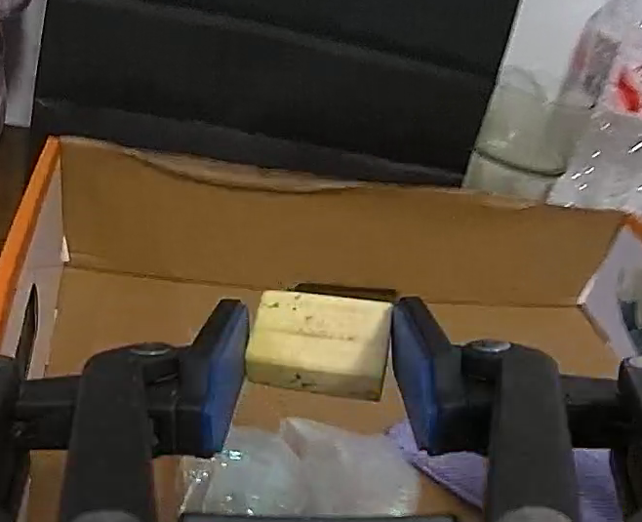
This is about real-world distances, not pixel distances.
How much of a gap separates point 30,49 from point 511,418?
457 millimetres

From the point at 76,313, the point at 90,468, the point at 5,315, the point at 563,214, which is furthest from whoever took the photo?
the point at 563,214

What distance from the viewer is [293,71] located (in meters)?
0.387

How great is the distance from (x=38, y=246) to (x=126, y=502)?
0.234 metres

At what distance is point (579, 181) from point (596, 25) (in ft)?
0.383

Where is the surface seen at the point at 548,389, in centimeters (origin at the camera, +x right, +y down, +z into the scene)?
(3.0, 1.8, 9.3)

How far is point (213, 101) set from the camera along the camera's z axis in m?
0.393

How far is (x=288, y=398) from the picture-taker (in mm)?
317

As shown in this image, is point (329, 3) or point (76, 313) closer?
point (76, 313)

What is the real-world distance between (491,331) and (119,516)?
356mm

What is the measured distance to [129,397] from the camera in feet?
0.293

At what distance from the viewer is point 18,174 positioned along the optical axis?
16.90 inches

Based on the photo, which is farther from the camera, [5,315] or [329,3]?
[329,3]

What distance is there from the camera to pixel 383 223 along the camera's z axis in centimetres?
38.3

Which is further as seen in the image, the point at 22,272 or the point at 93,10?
the point at 93,10

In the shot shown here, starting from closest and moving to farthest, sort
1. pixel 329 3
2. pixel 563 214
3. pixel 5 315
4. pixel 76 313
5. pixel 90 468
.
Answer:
pixel 90 468, pixel 5 315, pixel 76 313, pixel 329 3, pixel 563 214

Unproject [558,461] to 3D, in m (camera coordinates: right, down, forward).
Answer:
(0.026, 0.023, 0.076)

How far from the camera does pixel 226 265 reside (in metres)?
0.378

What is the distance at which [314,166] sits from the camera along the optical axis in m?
0.415

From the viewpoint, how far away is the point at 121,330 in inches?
13.10

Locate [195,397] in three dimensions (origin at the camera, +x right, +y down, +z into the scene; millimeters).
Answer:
(-18, 20, 104)

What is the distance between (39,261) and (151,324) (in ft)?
0.245

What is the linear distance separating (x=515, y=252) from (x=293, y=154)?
13.9 cm
